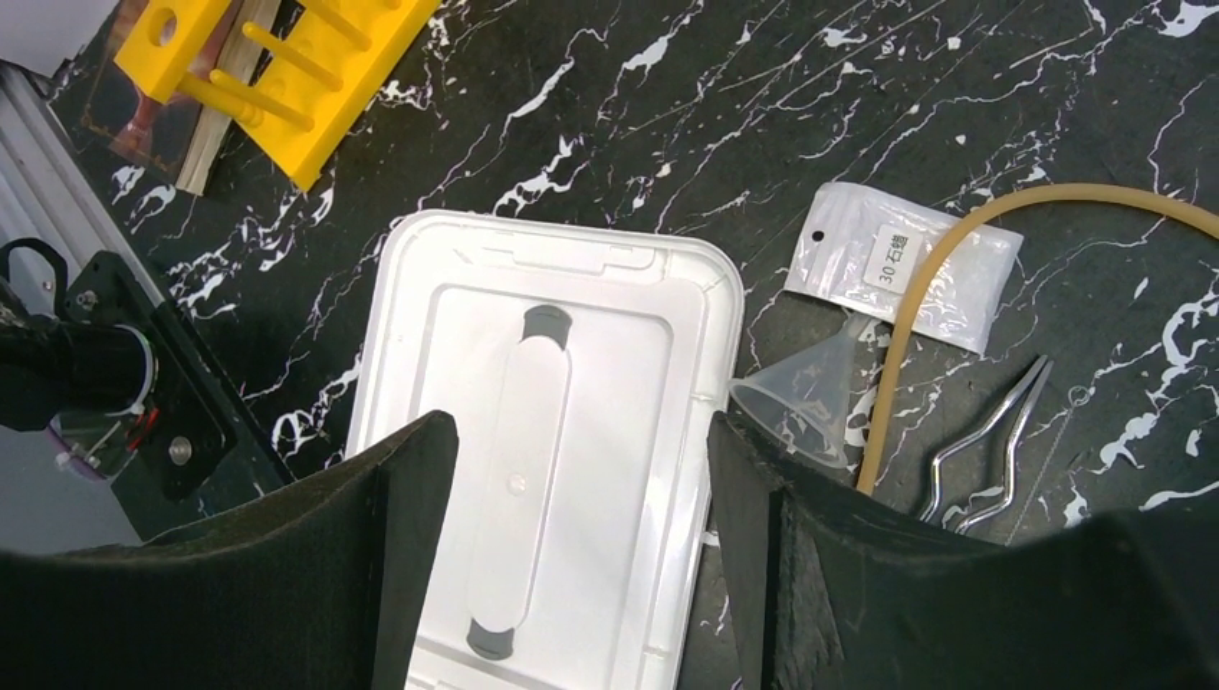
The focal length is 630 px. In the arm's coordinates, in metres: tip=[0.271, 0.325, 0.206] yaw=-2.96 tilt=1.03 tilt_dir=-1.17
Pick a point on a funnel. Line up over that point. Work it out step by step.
Funnel: at (794, 396)
Going straight down, the gripper lands at: (708, 424)
Error right in the picture ~ 0.043 m
Error up in the picture ~ 0.014 m
Picture right, in the arm's axes = (cos(yaw), sin(yaw)) = (cos(-2.96), sin(-2.96)) = (-0.984, -0.181)
Picture up, in the arm's axes = (-sin(yaw), cos(yaw)) = (0.181, -0.984)
Move = error right * picture right + error up * picture up = 0.043 * (-0.984, -0.181) + 0.014 * (0.181, -0.984) = (-0.040, -0.022) m
Target = tip + move = (0.271, 0.325) + (-0.040, -0.022) = (0.231, 0.303) m
Distance to move = sqrt((-0.040)**2 + (-0.022)**2) = 0.046 m
Lined up to begin with (within 0.02 m)? 0.046 >= 0.02, so no
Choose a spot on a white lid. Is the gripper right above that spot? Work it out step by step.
White lid: at (557, 329)
Going straight down, the gripper lands at: (708, 424)
Error right in the picture ~ -0.083 m
Error up in the picture ~ 0.054 m
Picture right, in the arm's axes = (cos(yaw), sin(yaw)) = (cos(-2.96), sin(-2.96)) = (-0.984, -0.181)
Picture up, in the arm's axes = (-sin(yaw), cos(yaw)) = (0.181, -0.984)
Move = error right * picture right + error up * picture up = -0.083 * (-0.984, -0.181) + 0.054 * (0.181, -0.984) = (0.091, -0.038) m
Target = tip + move = (0.271, 0.325) + (0.091, -0.038) = (0.362, 0.287) m
Distance to move = sqrt(0.091**2 + (-0.038)**2) = 0.099 m
Lined up (within 0.02 m)? 0.099 >= 0.02, so no
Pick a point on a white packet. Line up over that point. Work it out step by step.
White packet: at (870, 236)
Going straight down, the gripper lands at: (708, 424)
Error right in the picture ~ 0.082 m
Error up in the picture ~ 0.089 m
Picture right, in the arm's axes = (cos(yaw), sin(yaw)) = (cos(-2.96), sin(-2.96)) = (-0.984, -0.181)
Picture up, in the arm's axes = (-sin(yaw), cos(yaw)) = (0.181, -0.984)
Move = error right * picture right + error up * picture up = 0.082 * (-0.984, -0.181) + 0.089 * (0.181, -0.984) = (-0.065, -0.102) m
Target = tip + move = (0.271, 0.325) + (-0.065, -0.102) = (0.206, 0.223) m
Distance to move = sqrt((-0.065)**2 + (-0.102)**2) = 0.121 m
Lined up to begin with (within 0.02 m)? 0.121 >= 0.02, so no
